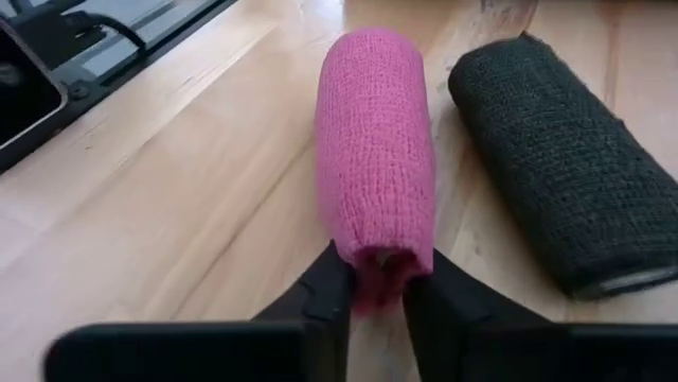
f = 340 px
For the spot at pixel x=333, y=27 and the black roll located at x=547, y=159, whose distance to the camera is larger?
the spot at pixel x=333, y=27
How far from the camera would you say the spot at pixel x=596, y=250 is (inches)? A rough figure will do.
about 3 inches
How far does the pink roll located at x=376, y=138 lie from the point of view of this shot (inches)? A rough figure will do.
about 4 inches
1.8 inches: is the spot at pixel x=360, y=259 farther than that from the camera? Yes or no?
yes
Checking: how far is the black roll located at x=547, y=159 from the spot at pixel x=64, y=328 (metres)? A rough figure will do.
about 0.16 metres
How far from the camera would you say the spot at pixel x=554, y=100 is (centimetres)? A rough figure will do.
about 12 centimetres
